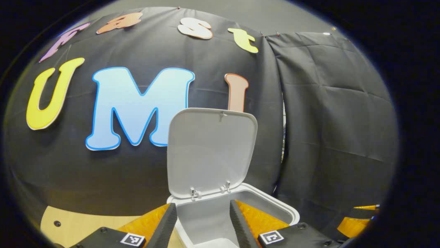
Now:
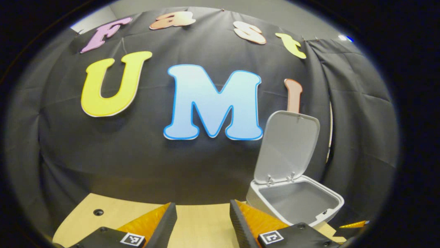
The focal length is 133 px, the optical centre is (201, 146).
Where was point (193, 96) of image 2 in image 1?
[114, 101]
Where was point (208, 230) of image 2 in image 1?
hidden
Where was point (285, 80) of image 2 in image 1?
[226, 75]
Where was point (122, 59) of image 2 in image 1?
[59, 68]
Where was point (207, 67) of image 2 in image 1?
[134, 68]
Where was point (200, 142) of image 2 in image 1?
[124, 151]
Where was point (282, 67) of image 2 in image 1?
[225, 62]
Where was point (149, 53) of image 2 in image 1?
[82, 59]
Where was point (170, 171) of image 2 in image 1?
[101, 183]
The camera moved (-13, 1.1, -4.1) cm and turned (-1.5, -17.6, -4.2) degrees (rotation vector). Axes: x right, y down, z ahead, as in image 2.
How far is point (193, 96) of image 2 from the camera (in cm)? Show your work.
Same point in image 1: (114, 101)
Lens distortion: too large to triangulate
Depth ≈ 46.7 cm
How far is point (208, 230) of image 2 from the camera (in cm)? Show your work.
Same point in image 1: hidden, so can't triangulate
Depth ≈ 43.5 cm
